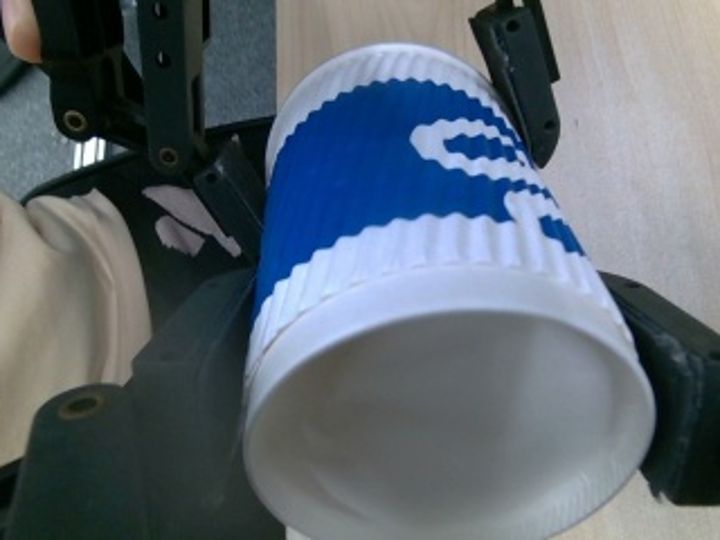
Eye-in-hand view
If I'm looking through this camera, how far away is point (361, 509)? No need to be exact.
It's about 3 in away.
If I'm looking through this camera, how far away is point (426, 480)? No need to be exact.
It's about 3 in away.
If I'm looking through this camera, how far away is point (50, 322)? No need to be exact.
It's about 11 in away.
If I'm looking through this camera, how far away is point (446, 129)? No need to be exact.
It's about 3 in away.
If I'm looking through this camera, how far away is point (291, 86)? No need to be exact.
It's about 9 in away.
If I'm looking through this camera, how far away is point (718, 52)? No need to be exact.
It's about 7 in away.
